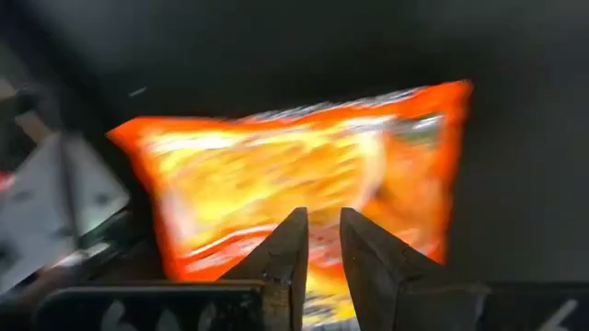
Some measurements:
- From where the camera stands, is the orange noodle packet at (x=304, y=179) or point (x=4, y=155) closer? Reply in plain English.
- In the depth comparison of the orange noodle packet at (x=304, y=179) and point (x=4, y=155), the closer one is the orange noodle packet at (x=304, y=179).
- Which is closer: point (x=152, y=289), point (x=196, y=150)? Reply in plain English.
- Point (x=152, y=289) and point (x=196, y=150) differ in depth, and the closer of them is point (x=152, y=289).
- Relative to the camera, is point (x=548, y=82) farther off than point (x=382, y=252)?
- yes
- Quick one: depth of point (x=287, y=73)? A rough figure will do. Reply in plain English.
- Point (x=287, y=73) is at a depth of 5 inches.
- How far into the scene is point (x=175, y=258), counting from the camera? A rough figure will do. Reply in plain English.
- Point (x=175, y=258) sits 5 inches from the camera.
- In the actual world, the orange noodle packet at (x=304, y=179) is how far from point (x=382, y=252)? A rough figure will do. Reply in plain English.
- Between the orange noodle packet at (x=304, y=179) and point (x=382, y=252), the distance is 2 inches.
